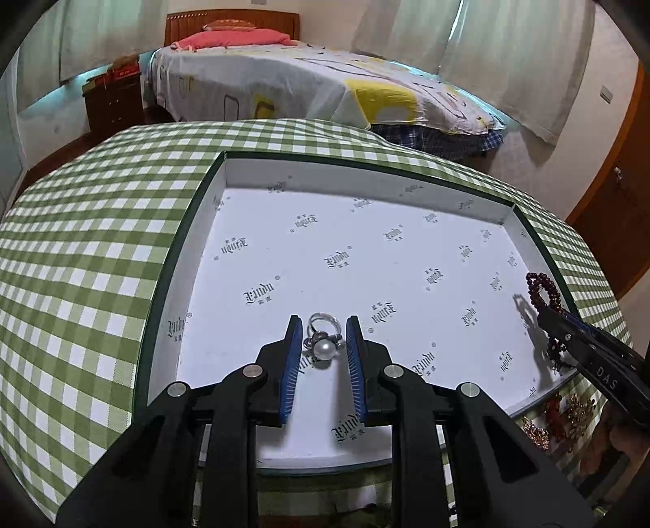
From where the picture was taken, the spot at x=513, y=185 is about 1.261 m away.
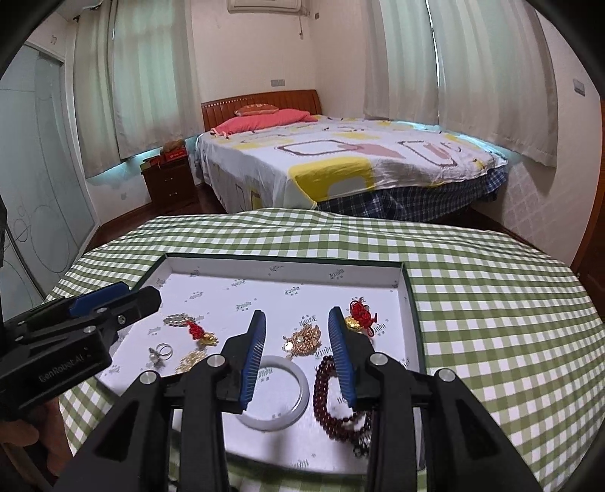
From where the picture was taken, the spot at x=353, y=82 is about 1.758 m away.
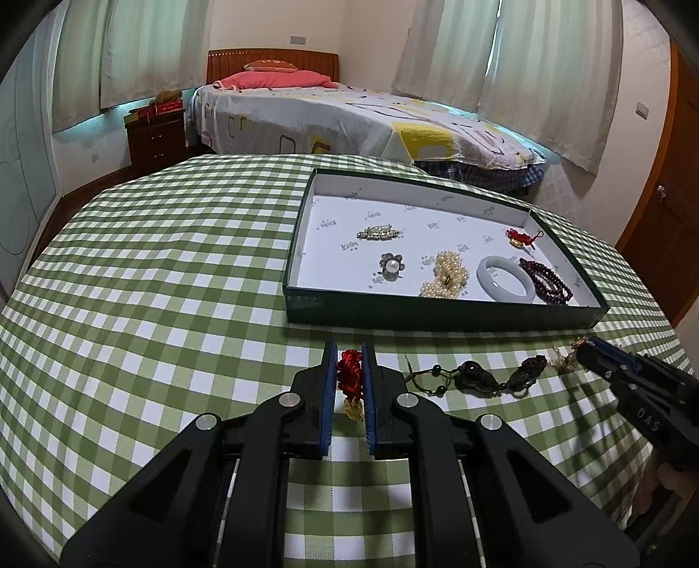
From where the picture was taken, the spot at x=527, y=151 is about 1.161 m away.
